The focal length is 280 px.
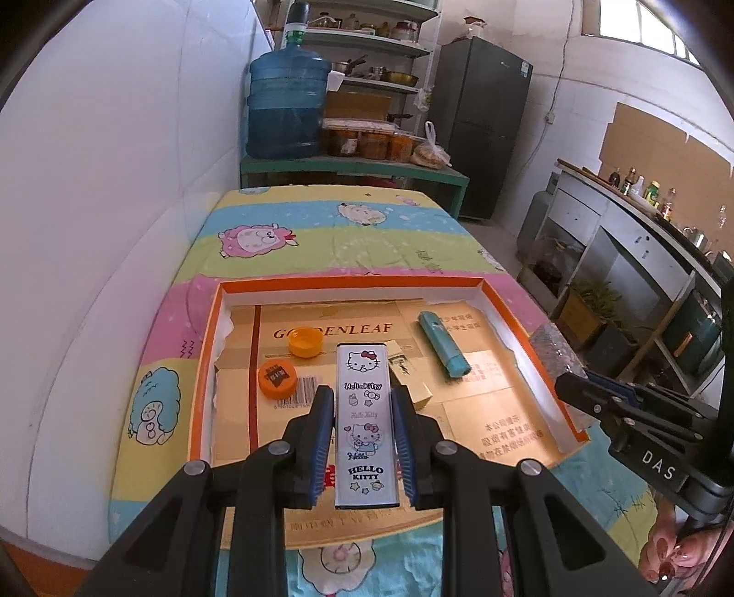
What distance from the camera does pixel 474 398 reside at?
228 millimetres

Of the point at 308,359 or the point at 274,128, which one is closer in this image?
the point at 308,359

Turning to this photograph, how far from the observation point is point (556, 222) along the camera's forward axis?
3.700 feet

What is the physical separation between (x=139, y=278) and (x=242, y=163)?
0.690m

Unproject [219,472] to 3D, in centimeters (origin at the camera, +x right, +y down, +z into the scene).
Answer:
(-4.2, 4.4, 6.6)

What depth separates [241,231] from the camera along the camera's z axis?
40.2 cm

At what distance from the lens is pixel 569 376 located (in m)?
0.140

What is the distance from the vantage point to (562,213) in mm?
1069

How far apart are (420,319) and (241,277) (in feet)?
0.702

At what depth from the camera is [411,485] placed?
0.069 m

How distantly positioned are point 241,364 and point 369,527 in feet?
0.519

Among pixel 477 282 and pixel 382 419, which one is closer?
pixel 382 419

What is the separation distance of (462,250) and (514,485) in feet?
1.439

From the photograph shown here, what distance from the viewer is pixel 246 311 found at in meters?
0.269

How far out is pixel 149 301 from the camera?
24.4 centimetres

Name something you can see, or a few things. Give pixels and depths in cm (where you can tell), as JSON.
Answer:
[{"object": "teal tube", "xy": [442, 345], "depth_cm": 25.2}, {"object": "steel counter", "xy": [642, 239]}, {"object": "labelled orange lid", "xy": [276, 377], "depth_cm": 19.9}, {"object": "open orange cap", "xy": [304, 341], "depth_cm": 23.4}, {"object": "blue water jug", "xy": [287, 106]}, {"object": "orange-rimmed tray", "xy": [348, 281], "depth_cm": 28.5}]

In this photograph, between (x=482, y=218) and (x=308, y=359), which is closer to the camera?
(x=308, y=359)

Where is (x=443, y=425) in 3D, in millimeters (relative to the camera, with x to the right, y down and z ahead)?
(63, 83, 206)
